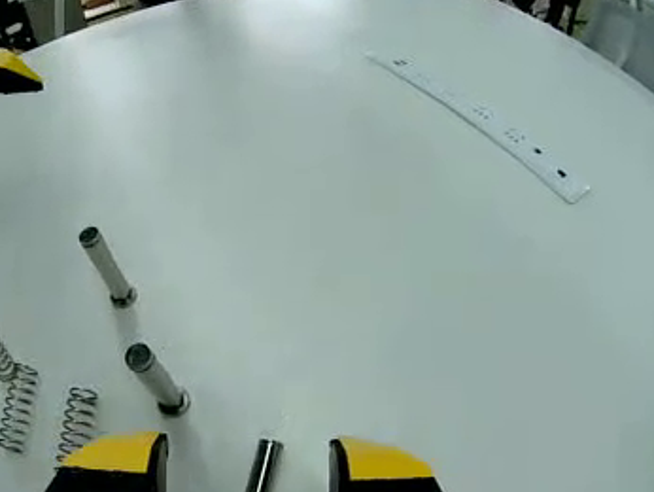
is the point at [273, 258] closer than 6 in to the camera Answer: No.
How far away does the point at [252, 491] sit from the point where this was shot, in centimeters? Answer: 15.2 cm.
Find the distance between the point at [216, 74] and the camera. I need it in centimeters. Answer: 41.3 cm.
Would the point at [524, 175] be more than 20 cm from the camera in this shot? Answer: Yes.
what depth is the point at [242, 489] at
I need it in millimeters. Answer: 160 mm.
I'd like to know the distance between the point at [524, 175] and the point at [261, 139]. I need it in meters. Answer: 0.239 m.
